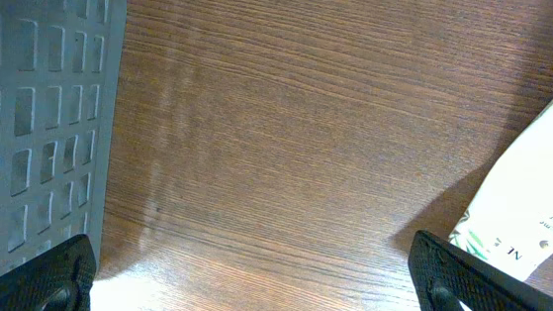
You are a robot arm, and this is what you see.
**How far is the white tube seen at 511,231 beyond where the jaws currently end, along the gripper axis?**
13 centimeters

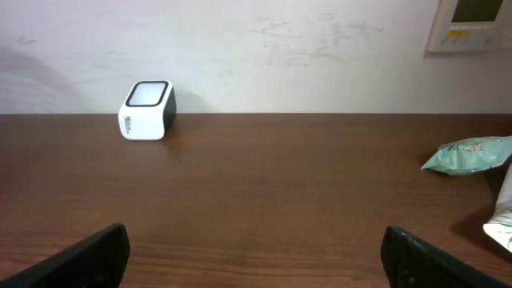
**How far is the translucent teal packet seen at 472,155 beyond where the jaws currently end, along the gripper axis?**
27 centimeters

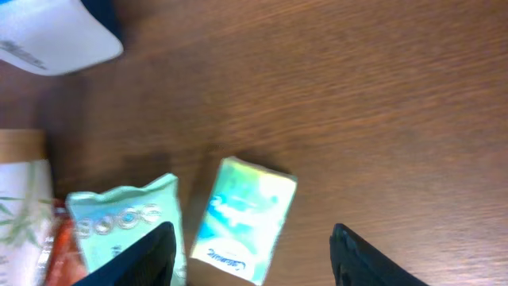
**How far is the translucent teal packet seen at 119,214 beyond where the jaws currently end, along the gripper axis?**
6 centimeters

